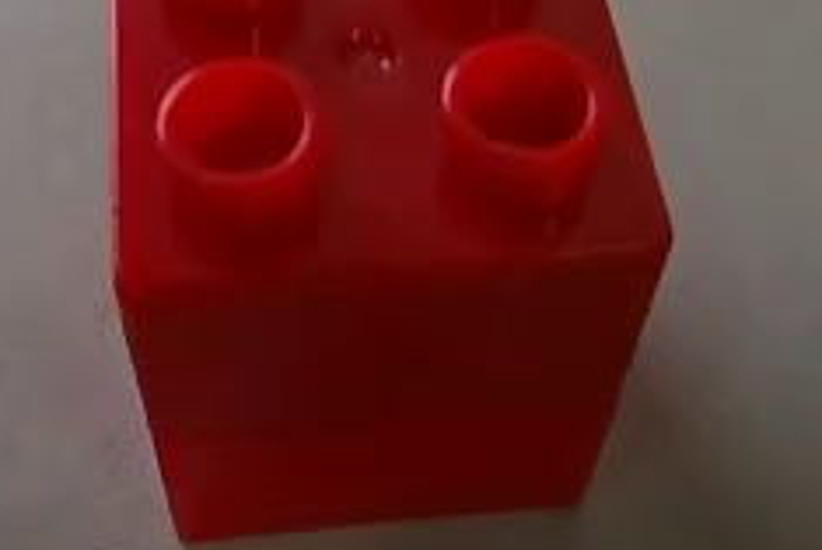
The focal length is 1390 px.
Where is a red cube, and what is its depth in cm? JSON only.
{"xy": [393, 211], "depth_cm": 8.1}
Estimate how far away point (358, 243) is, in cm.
7.9
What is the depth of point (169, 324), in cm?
8.0
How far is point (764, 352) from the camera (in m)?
0.108
